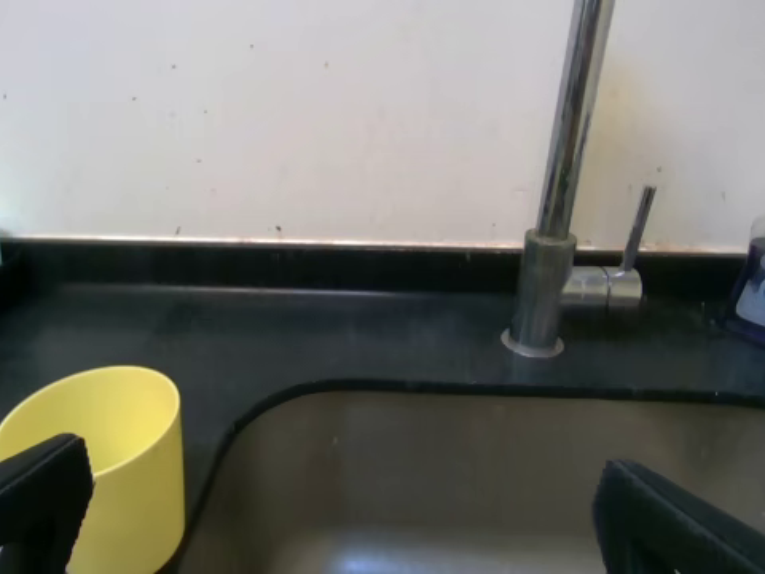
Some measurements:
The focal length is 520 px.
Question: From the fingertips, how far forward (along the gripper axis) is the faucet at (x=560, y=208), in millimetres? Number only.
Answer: 324

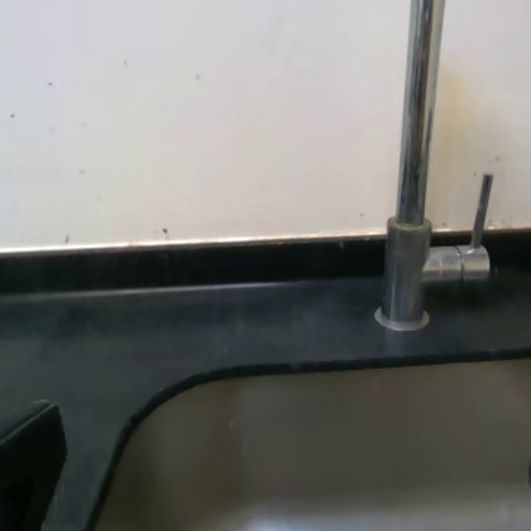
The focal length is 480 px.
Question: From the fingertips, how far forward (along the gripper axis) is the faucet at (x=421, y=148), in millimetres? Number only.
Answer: 339

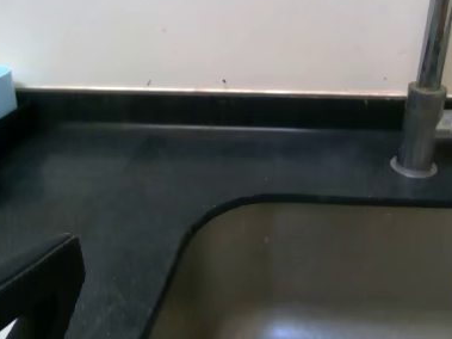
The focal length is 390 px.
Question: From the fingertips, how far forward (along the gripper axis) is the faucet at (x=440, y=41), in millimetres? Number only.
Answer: 322

